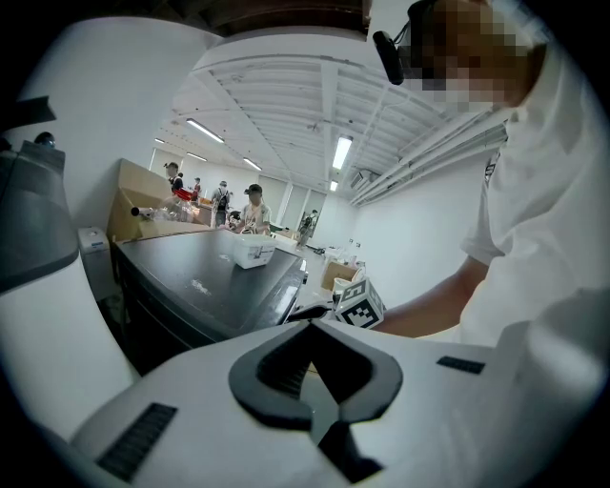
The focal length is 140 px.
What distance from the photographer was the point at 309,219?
4592 millimetres

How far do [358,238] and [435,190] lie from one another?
8.867 feet

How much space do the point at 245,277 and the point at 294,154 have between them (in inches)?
161.34

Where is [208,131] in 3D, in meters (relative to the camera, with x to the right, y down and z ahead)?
(-2.353, -2.762, 2.476)

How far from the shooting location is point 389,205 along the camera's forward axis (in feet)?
9.318

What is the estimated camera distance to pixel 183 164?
3.644m

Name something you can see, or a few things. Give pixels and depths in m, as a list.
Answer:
- machine [206,267]: 0.346 m

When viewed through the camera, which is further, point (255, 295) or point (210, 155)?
point (210, 155)

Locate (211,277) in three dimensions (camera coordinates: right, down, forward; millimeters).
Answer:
(-237, 79, 314)

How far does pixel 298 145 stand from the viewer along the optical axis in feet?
9.624

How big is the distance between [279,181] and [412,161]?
409.4 cm

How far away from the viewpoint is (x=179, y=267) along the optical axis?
0.953 ft

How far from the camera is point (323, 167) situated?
3716 millimetres

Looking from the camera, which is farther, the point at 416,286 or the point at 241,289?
the point at 416,286

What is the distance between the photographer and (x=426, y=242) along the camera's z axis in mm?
1433

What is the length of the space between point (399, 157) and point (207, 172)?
5.571 meters

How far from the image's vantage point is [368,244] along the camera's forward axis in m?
3.401

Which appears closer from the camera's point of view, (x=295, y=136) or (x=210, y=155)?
(x=295, y=136)
